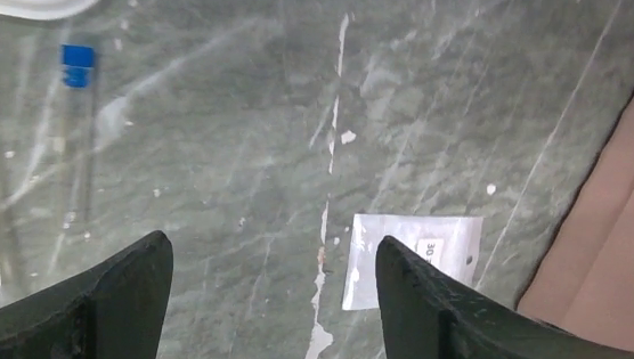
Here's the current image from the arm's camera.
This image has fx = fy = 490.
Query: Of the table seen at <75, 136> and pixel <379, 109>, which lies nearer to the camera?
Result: table seen at <75, 136>
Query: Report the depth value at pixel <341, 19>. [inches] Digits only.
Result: 10.0
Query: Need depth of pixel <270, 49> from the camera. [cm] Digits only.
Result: 24.3
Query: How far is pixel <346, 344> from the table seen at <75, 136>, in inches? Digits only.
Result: 7.8
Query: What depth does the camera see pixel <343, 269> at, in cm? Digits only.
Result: 29.3
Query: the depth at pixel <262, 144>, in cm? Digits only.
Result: 25.3
